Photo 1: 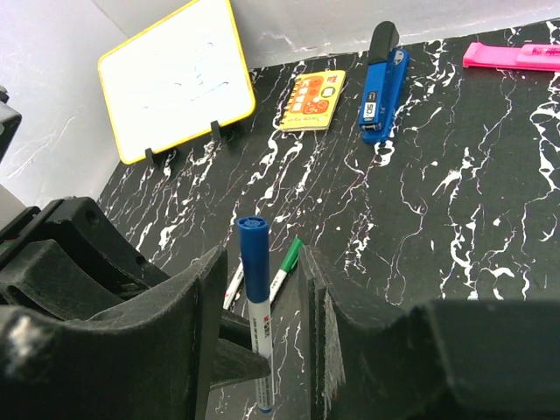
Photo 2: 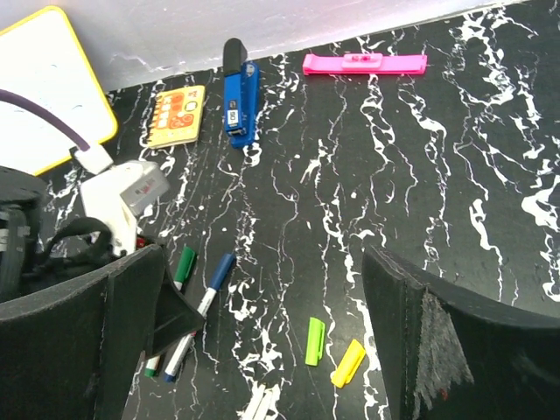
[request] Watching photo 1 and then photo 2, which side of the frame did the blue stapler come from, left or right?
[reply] right
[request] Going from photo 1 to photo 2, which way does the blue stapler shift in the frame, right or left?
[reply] left
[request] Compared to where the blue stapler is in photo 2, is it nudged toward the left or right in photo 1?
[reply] right
